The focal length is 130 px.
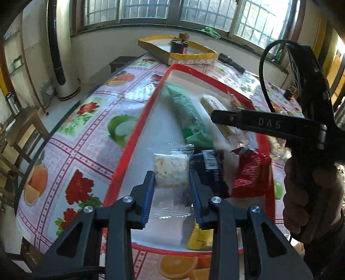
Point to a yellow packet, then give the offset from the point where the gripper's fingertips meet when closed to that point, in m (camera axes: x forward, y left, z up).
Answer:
[200, 239], offset (-0.028, -0.030, -0.061)

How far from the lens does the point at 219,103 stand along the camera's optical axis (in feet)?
0.61

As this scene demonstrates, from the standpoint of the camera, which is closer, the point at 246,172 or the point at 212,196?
the point at 212,196

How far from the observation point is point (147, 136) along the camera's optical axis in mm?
154

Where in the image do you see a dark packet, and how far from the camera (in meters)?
[212,170], 0.136 meters

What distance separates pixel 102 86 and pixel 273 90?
718mm

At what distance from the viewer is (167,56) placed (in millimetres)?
289

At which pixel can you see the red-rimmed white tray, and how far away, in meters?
[138,133], 0.144 meters

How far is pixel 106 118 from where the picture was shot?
6.46 inches

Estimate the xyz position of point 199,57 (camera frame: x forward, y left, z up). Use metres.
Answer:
(0.314, -0.081, 0.239)

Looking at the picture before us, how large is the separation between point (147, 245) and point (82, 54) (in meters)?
1.94

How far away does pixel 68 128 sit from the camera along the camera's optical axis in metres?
0.14

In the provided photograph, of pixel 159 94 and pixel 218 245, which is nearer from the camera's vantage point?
pixel 218 245

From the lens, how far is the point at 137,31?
0.95 m

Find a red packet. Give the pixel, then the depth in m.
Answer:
[252,174], 0.127 m

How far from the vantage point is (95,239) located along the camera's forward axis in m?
0.05

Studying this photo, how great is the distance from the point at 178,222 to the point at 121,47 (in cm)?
156.3

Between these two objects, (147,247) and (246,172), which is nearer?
(147,247)

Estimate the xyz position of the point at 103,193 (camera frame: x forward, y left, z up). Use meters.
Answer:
(0.116, 0.069, -0.052)

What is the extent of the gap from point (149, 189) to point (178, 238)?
6.7cm

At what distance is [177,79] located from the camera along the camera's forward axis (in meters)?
0.23

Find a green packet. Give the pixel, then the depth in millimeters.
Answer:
[190,116], 167 millimeters

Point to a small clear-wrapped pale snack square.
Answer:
(171, 170)
